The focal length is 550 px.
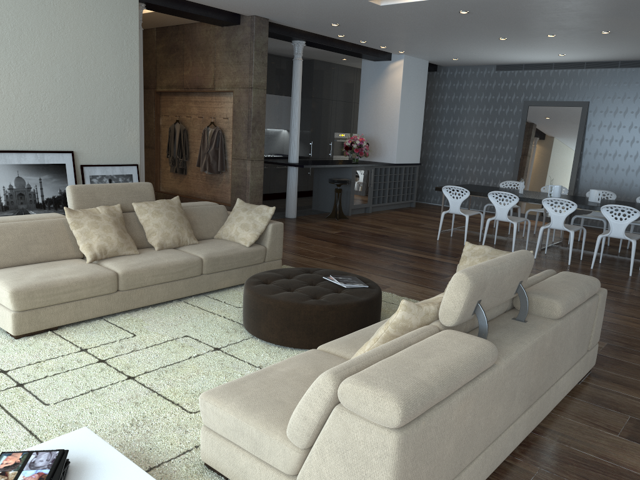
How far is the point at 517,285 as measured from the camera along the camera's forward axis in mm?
2847

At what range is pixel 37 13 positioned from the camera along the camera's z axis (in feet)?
18.0

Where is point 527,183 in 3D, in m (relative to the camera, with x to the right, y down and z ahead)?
(4.09, -1.12, 10.95)

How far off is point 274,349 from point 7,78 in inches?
154

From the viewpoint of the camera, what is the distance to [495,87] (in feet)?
37.1

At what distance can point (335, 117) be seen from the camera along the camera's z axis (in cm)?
1281

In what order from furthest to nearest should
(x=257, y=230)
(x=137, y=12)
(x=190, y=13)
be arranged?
(x=190, y=13), (x=137, y=12), (x=257, y=230)

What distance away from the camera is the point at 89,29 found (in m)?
5.91

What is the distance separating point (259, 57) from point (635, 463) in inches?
264

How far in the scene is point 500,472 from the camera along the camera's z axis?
2.57 meters

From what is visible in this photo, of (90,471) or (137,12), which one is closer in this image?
(90,471)

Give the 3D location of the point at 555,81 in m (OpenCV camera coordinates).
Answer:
(4.49, -3.01, 10.54)

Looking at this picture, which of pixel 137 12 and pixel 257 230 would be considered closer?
pixel 257 230

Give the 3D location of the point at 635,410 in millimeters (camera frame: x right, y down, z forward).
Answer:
(1841, 998, 3236)

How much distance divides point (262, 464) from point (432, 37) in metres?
7.79

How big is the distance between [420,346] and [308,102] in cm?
1059

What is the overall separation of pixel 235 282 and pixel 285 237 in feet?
8.96

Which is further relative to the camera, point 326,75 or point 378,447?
point 326,75

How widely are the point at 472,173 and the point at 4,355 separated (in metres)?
10.1

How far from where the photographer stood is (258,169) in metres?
8.12

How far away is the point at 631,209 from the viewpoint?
277 inches

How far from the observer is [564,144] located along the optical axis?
34.4 ft

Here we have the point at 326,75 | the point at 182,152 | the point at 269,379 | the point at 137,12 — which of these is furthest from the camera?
the point at 326,75
